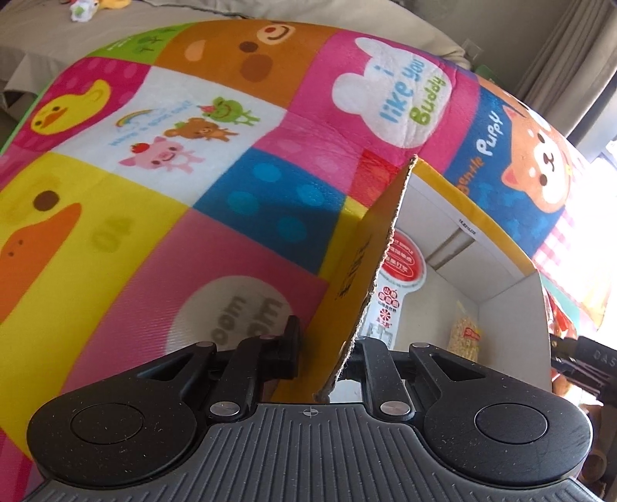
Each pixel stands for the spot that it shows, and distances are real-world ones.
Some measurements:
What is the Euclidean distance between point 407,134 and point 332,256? 19 cm
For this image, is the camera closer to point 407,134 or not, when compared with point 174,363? no
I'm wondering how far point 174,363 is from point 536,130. 48 cm
